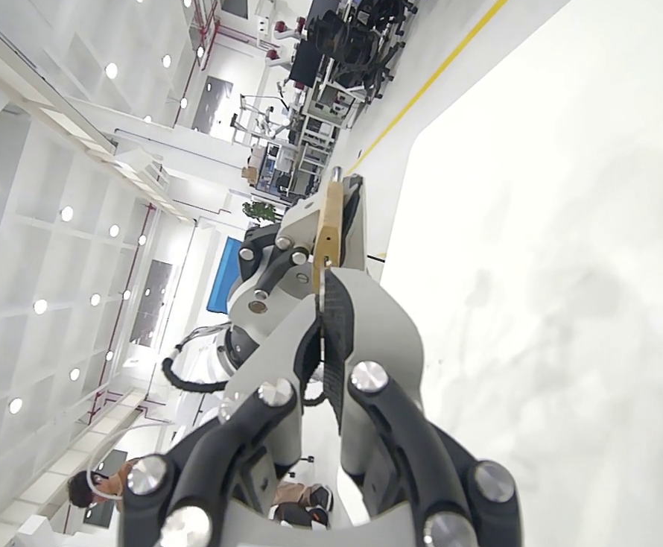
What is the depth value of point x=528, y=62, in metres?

0.366 metres

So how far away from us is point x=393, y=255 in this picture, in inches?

22.3 inches

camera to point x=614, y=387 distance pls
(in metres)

0.201 metres

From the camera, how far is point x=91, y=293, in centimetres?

537.3 centimetres

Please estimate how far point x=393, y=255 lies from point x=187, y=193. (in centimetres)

667.3 centimetres

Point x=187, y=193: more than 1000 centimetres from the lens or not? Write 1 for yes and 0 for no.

0

